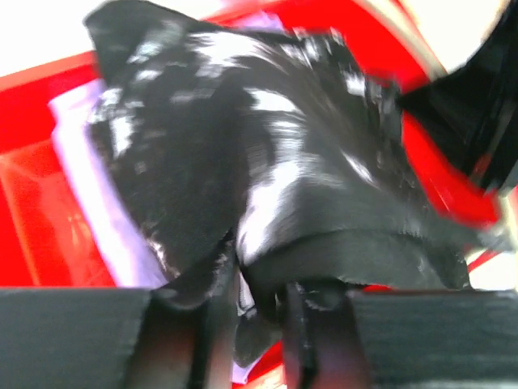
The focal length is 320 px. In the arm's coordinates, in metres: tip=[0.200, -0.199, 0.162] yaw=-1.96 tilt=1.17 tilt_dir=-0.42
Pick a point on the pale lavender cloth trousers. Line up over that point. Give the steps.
Pale lavender cloth trousers: pixel (101, 220)
Where the gripper would land: (259, 227)
Offset right in the image ≈ -0.112 m
Offset up in the image ≈ 0.020 m
Image right, in the arm's axes = (cos(yaw), sin(yaw)) = (cos(-1.96), sin(-1.96)) = (-0.379, -0.925)
Image up, in the arm's axes = (-sin(yaw), cos(yaw)) = (0.925, -0.379)
Move = offset right · image right + offset up · image up = -0.112 · (-0.379, -0.925) + 0.020 · (0.925, -0.379) = (0.061, 0.096) m
Goal = tip + move = (0.200, -0.199) + (0.061, 0.096) = (0.261, -0.103) m
Distance to move = √(0.061² + 0.096²) = 0.114 m
Lined up before the move (within 0.02 m)? 0.114 ≥ 0.02, so no
